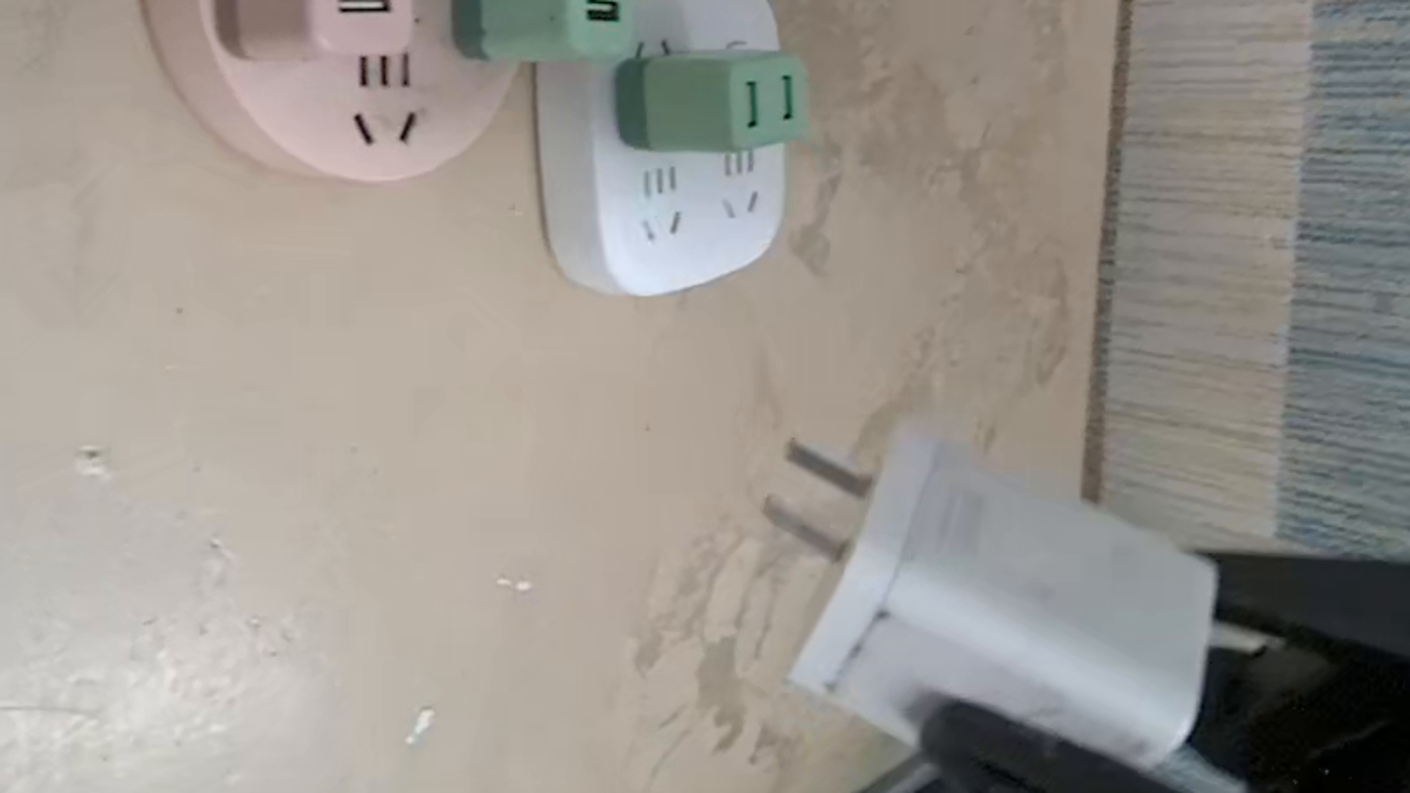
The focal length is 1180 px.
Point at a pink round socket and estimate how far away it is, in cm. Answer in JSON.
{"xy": [344, 116], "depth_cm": 30.1}
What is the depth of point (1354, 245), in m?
0.70
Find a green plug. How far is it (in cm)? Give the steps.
Position in the image: (694, 102)
Opposite edges: (615, 101), (811, 101)
Apparent size = 811 - 615 = 196 px
True size ≈ 6.0 cm
Depth = focal length · true size / apparent size = 1180 · 6.0 / 196 = 36.1 cm
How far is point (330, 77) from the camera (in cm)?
29.7
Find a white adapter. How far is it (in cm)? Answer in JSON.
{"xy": [659, 219], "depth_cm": 38.9}
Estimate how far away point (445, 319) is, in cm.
36.6
